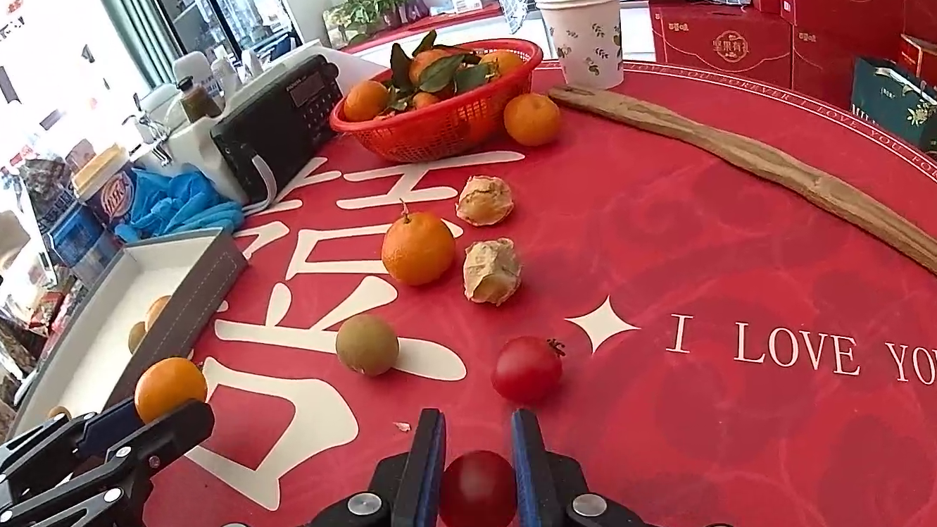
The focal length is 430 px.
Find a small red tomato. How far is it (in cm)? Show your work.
Location: (527, 370)
Opposite edges: (495, 364), (561, 376)
Apparent size = √((561 − 495)² + (376 − 364)²) = 67 px
Actual size ≈ 2.3 cm
Depth = focal length × actual size / apparent size = 430 × 2.3 / 67 = 14.8 cm
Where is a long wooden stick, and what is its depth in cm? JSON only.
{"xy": [828, 191], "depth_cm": 16.7}
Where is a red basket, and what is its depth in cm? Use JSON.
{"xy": [448, 128], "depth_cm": 26.5}
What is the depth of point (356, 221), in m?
0.277
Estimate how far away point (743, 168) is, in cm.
20.8
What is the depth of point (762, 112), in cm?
24.5
